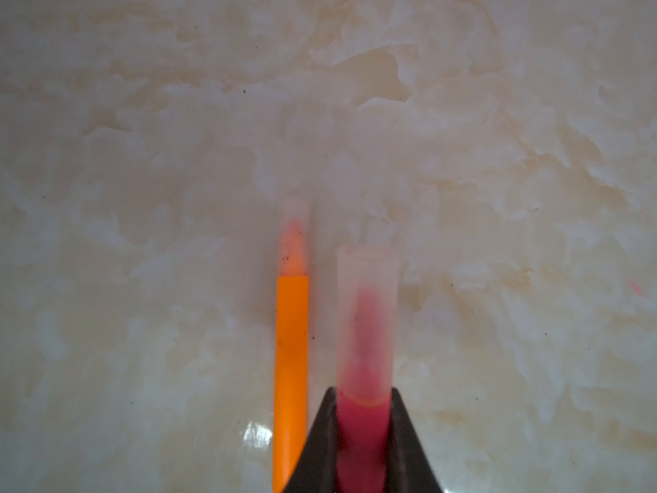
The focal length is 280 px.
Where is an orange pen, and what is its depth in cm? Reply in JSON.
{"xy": [289, 434], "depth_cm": 12.8}
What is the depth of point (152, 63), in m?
0.152
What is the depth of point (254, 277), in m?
0.144
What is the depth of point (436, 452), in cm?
13.7
